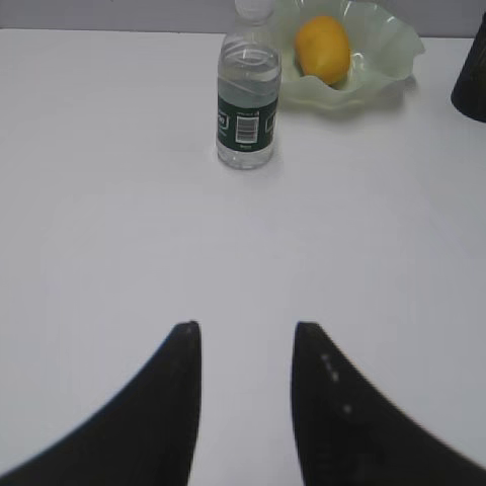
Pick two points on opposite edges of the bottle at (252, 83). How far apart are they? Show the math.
Actual span ≈ 5.6 cm
Endpoints: (217, 83), (279, 84)
Apparent span = √((279 - 217)² + (84 - 83)²) = 62 px
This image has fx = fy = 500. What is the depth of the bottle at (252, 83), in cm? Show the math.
Depth = focal length × actual span / apparent span = 500 × 5.6 / 62 = 45.2 cm
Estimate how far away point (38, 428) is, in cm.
32.9
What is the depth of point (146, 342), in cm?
37.3
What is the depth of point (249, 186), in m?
0.49
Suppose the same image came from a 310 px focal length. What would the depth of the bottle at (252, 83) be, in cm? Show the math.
Depth = focal length × actual span / apparent span = 310 × 5.6 / 62 = 28.0 cm
